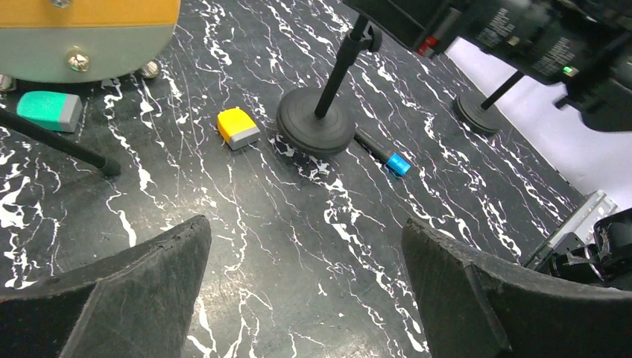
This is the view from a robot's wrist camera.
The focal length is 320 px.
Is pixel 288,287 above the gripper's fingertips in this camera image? no
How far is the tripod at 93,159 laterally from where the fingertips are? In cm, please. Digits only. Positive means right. -22.0
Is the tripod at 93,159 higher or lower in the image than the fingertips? higher
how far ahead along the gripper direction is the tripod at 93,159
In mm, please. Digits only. 145
